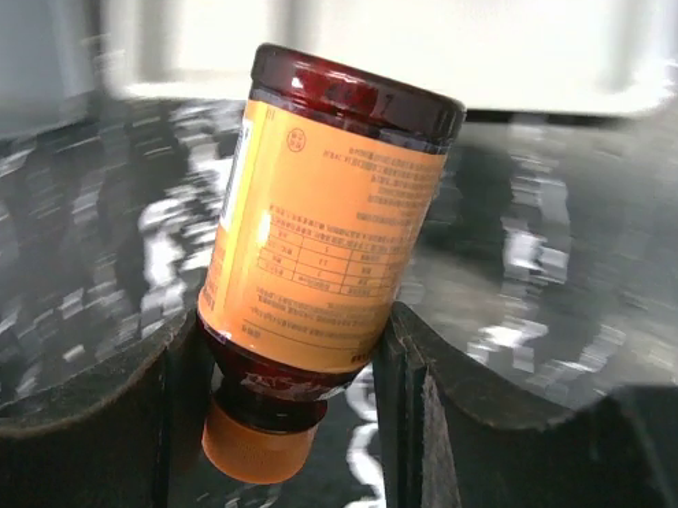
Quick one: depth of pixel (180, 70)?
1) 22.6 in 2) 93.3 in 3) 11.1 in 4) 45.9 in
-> 3
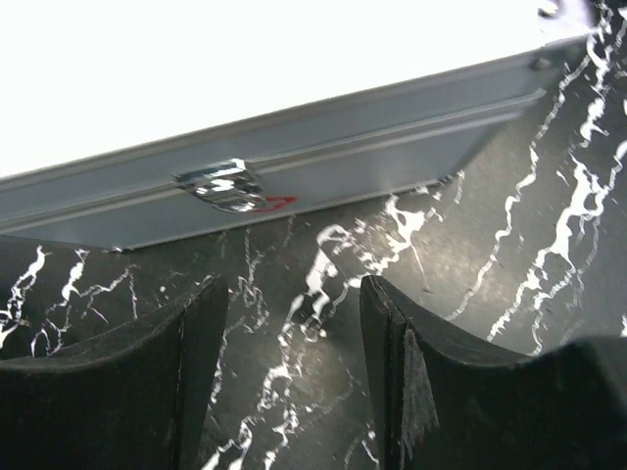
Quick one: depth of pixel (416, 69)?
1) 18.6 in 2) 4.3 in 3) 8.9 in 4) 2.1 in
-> 2
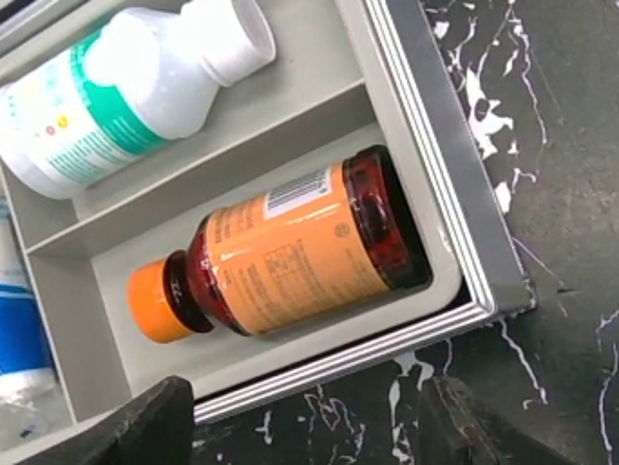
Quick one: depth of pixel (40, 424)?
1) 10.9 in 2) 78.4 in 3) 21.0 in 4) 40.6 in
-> 1
